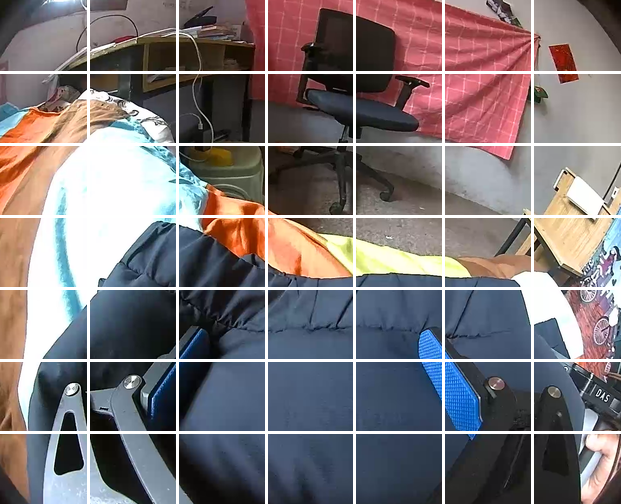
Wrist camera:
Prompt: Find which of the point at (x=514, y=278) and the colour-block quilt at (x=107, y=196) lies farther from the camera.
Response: the point at (x=514, y=278)

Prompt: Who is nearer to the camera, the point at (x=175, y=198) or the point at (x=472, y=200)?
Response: the point at (x=175, y=198)

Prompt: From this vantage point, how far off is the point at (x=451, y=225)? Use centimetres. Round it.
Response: around 129 centimetres

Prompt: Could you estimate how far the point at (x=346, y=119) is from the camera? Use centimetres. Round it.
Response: around 88 centimetres

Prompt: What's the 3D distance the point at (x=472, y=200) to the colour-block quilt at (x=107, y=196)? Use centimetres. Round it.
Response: around 206 centimetres

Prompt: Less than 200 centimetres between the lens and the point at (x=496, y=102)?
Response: yes

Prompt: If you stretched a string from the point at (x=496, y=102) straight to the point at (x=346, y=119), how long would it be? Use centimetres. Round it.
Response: around 121 centimetres

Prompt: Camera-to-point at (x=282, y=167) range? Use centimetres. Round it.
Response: around 122 centimetres

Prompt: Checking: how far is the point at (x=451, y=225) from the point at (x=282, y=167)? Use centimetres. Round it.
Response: around 102 centimetres

